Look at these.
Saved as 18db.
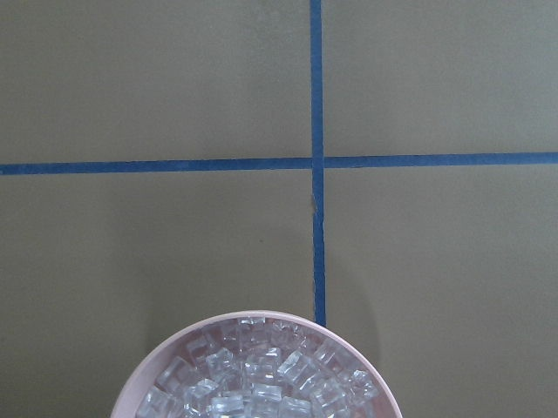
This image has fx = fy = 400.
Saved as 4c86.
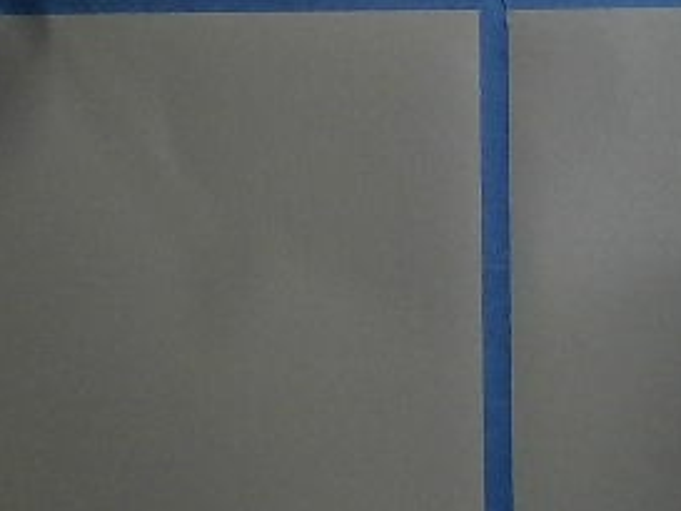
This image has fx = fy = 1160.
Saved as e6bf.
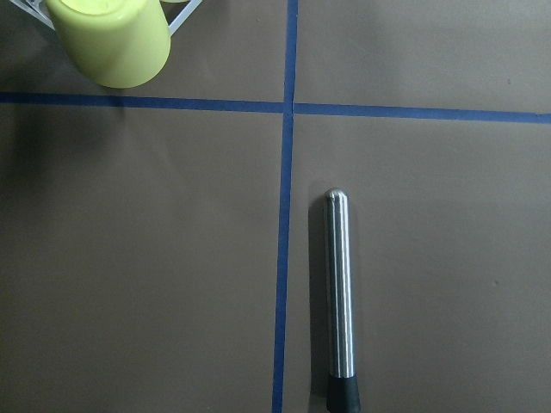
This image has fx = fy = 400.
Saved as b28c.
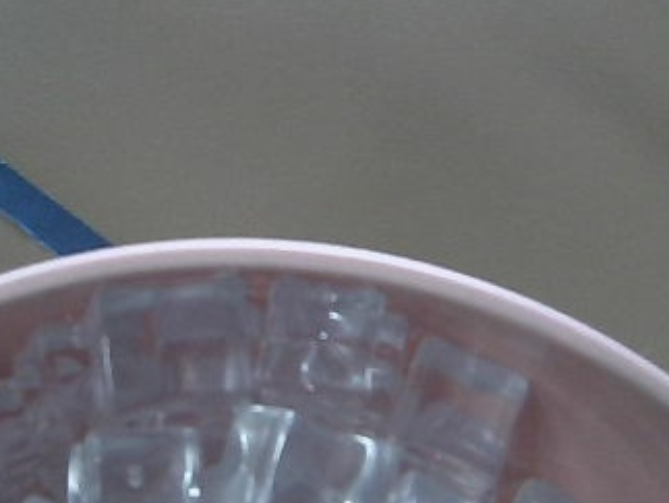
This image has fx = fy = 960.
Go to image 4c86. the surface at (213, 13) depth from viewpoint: 399 millimetres.
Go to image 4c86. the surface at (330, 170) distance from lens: 396 millimetres.
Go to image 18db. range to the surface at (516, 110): 356 millimetres.
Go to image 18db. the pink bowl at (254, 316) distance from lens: 263 millimetres.
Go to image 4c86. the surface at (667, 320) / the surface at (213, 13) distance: 186 millimetres.
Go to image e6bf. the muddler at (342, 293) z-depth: 369 millimetres.
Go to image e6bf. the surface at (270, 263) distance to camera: 379 millimetres.
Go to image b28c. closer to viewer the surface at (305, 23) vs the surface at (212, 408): The surface at (212, 408).
